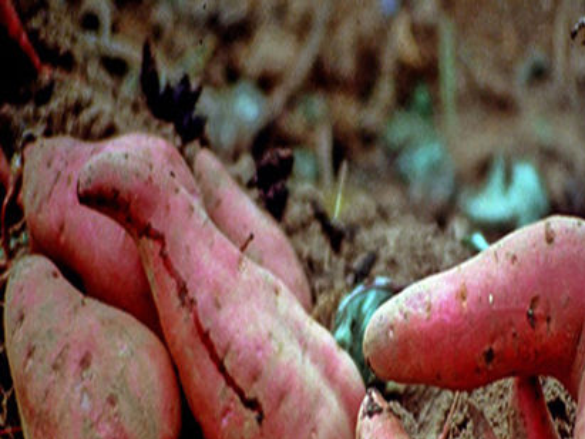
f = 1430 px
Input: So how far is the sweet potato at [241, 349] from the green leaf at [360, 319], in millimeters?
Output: roughly 89 millimeters
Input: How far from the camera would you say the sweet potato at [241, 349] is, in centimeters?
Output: roughly 68.8 centimeters
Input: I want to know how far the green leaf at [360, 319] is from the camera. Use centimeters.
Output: roughly 75.4 centimeters
